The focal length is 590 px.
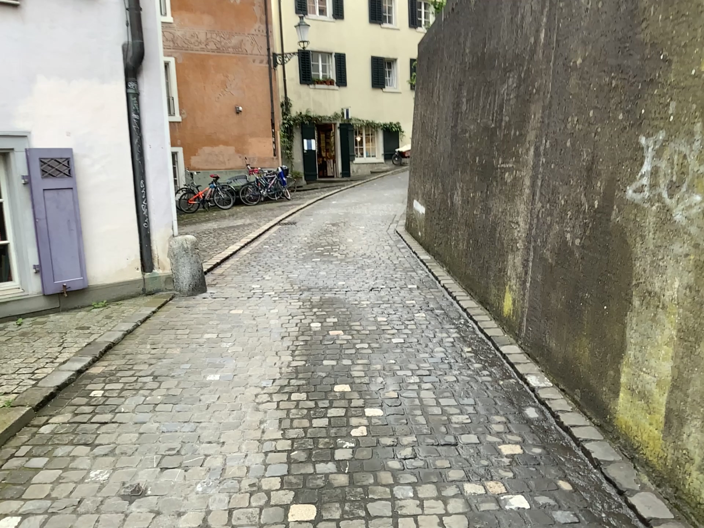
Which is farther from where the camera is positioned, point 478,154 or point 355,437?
point 478,154

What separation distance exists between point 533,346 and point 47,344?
3.22 m

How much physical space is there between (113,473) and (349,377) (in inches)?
56.4

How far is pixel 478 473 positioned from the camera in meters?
2.50

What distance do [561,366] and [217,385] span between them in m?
1.94

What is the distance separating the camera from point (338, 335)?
13.8 ft

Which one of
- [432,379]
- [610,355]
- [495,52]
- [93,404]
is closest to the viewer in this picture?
[610,355]

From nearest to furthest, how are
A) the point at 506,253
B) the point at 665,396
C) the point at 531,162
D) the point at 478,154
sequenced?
the point at 665,396
the point at 531,162
the point at 506,253
the point at 478,154

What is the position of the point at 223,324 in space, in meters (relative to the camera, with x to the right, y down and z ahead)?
(-0.94, 0.46, 4.49)

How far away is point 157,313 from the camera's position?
474 centimetres

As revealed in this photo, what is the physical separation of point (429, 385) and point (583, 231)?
120cm

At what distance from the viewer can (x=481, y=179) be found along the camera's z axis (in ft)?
16.0

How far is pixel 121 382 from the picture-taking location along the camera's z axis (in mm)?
3453

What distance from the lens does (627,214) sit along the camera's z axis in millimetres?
2615

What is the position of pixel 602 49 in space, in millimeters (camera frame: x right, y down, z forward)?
(1269, -1064, 2904)

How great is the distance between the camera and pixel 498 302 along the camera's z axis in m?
4.35

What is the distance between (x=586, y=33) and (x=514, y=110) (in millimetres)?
1054

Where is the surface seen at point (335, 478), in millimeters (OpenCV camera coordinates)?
(-45, 906, 2480)

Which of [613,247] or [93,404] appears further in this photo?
[93,404]

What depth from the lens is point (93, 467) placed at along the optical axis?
2576 millimetres

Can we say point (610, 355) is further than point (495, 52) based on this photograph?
No

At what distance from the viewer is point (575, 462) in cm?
254

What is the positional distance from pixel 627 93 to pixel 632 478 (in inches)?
65.6
